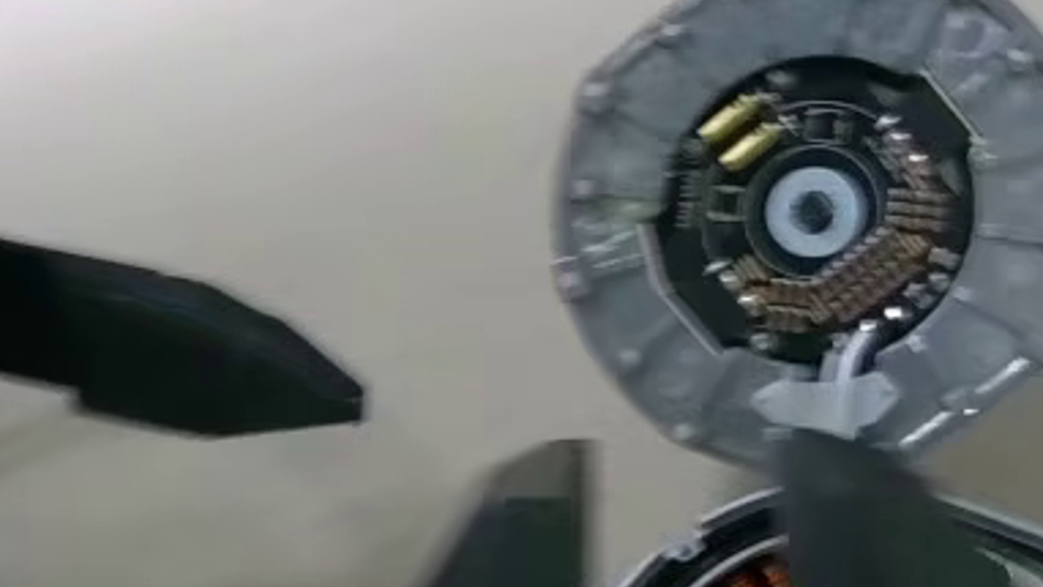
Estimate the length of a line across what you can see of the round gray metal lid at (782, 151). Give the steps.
Physical span ≈ 7.2 cm
Edges: (666, 12), (991, 402)
Span in the image = √((991 - 666)² + (402 - 12)²) = 508 px
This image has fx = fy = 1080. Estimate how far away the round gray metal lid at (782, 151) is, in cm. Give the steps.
Distance from the camera = focal length · physical span / span in the image = 1080 · 7.2 / 508 = 15.3 cm
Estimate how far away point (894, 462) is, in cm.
9.6
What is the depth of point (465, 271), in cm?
28.2
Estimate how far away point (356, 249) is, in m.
0.297
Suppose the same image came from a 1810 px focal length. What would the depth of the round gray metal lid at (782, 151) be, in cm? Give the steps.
Distance from the camera = focal length · physical span / span in the image = 1810 · 7.2 / 508 = 25.7 cm
